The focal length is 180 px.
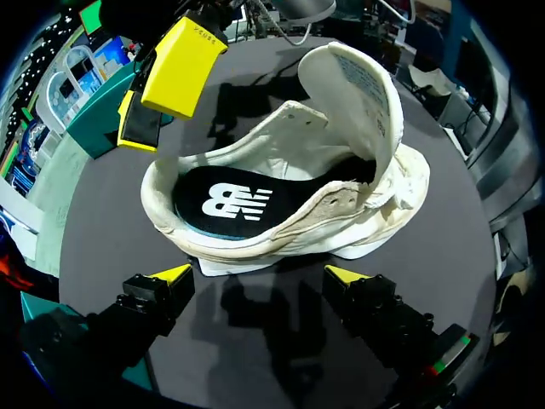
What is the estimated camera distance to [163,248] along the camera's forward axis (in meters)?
0.19

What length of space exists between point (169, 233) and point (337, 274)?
4.11 inches

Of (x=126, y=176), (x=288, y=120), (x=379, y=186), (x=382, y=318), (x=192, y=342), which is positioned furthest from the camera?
(x=126, y=176)

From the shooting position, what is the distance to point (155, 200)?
0.09 meters

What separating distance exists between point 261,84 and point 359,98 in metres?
0.34

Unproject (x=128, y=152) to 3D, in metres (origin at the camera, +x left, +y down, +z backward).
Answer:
(0.300, -0.113, -0.294)

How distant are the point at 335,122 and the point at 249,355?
22.3 cm

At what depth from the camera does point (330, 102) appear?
95 millimetres

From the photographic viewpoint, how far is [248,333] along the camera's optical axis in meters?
0.15

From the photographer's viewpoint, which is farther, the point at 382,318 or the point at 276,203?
the point at 276,203

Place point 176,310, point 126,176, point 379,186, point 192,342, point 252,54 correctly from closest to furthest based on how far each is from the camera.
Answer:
point 176,310 → point 379,186 → point 192,342 → point 126,176 → point 252,54

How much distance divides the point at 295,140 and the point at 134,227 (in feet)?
0.80

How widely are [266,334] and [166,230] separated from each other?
0.446ft

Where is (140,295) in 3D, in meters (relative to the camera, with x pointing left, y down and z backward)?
(0.052, 0.038, -0.054)

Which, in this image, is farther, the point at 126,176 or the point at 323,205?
the point at 126,176

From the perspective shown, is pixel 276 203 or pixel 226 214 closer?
pixel 226 214

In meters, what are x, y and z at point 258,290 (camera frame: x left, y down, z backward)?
(0.008, 0.086, -0.165)

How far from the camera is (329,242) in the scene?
12.6 cm

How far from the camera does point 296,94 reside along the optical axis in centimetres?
30.0

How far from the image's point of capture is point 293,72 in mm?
352

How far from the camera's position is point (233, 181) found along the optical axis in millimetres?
140

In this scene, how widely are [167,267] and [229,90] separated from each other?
1.181 feet

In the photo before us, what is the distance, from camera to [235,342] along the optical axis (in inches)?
5.58
